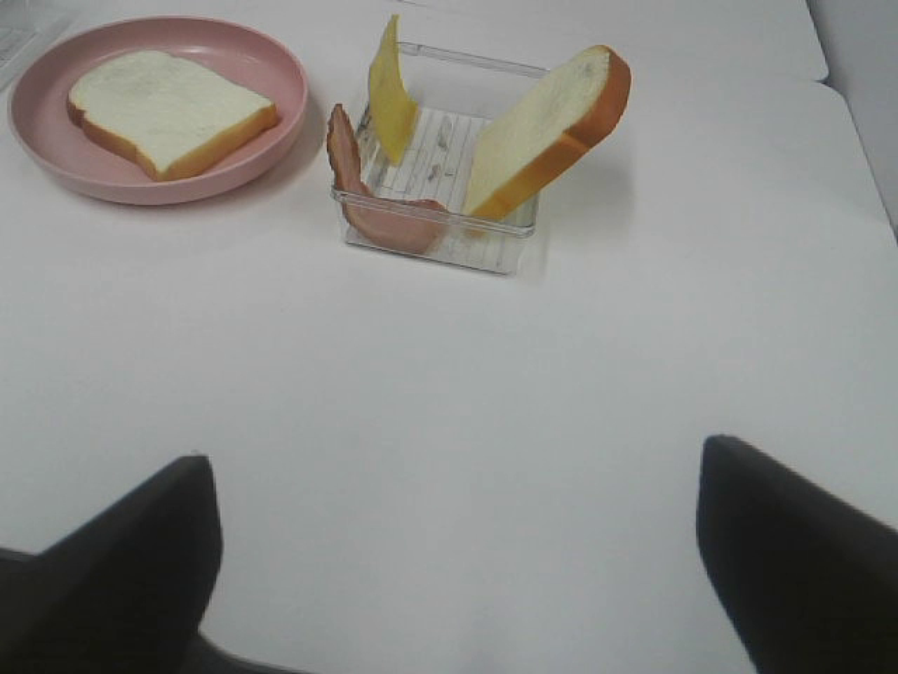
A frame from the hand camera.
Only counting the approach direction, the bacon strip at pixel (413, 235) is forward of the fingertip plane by 0.35 metres.
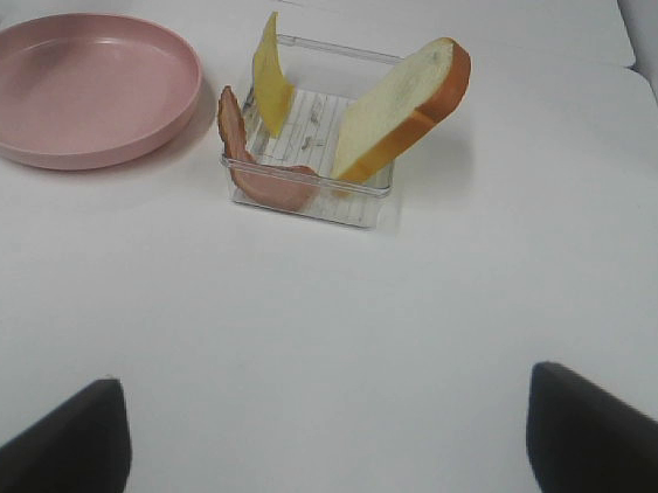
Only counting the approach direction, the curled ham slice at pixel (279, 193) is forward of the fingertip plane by 0.35 metres.
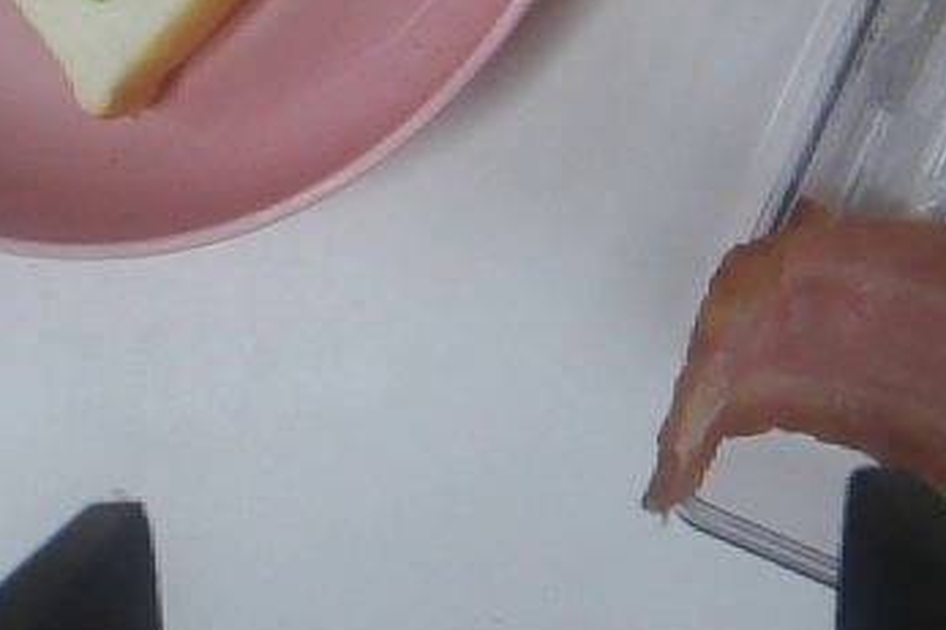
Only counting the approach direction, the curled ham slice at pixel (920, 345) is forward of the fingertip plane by 0.12 metres.
